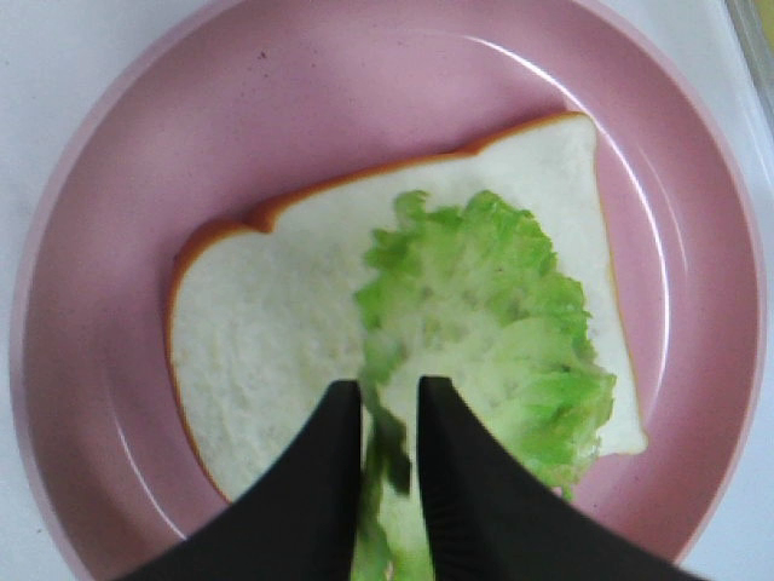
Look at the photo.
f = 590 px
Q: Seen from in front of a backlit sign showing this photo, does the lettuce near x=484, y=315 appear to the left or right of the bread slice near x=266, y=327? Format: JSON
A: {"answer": "right"}
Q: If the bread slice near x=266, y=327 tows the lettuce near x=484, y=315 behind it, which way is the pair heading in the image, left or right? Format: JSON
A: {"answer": "left"}
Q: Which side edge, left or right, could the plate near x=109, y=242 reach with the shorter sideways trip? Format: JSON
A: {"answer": "left"}
